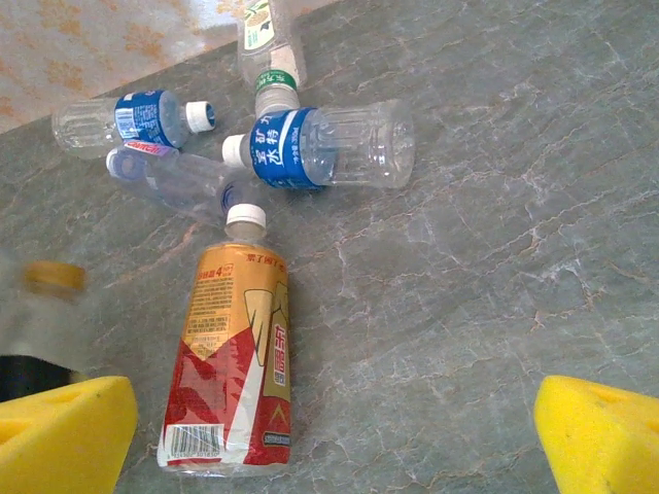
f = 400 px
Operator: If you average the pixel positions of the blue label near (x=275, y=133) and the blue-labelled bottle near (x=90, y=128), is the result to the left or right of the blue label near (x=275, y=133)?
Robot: left
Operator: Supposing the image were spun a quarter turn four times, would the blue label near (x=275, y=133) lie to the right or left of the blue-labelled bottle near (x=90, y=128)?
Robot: right
